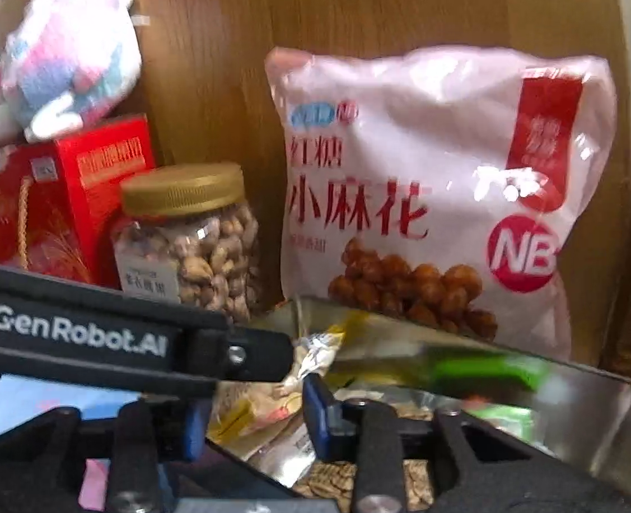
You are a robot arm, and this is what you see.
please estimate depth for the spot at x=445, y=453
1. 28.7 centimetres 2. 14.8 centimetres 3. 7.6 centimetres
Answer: 3.
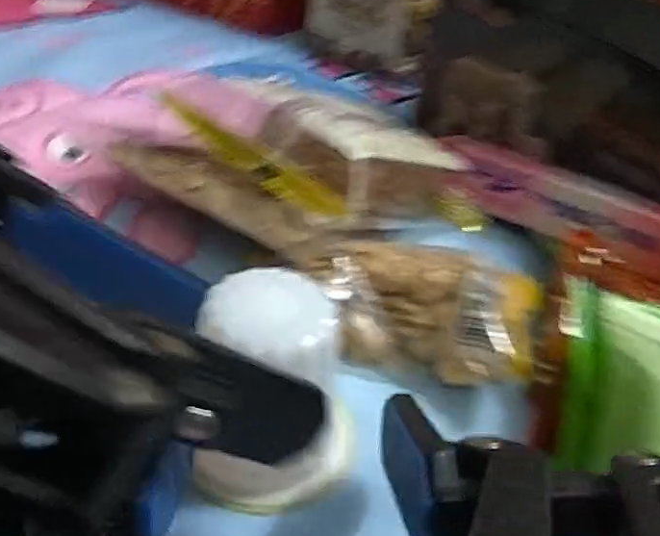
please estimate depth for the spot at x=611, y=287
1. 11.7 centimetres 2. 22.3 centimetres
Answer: 2.
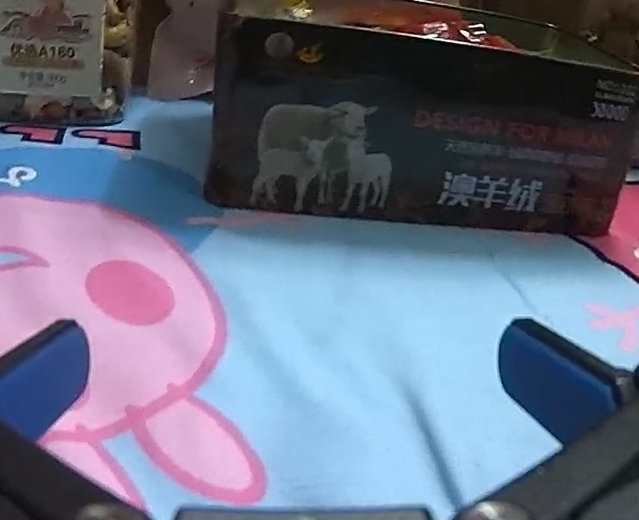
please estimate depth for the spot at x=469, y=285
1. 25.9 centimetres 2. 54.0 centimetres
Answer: 1.
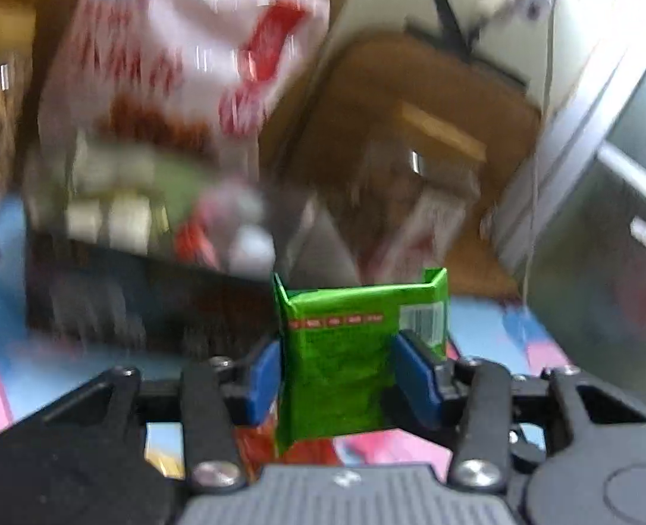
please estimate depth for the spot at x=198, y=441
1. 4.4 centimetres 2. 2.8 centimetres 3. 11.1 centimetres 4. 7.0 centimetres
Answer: 4.
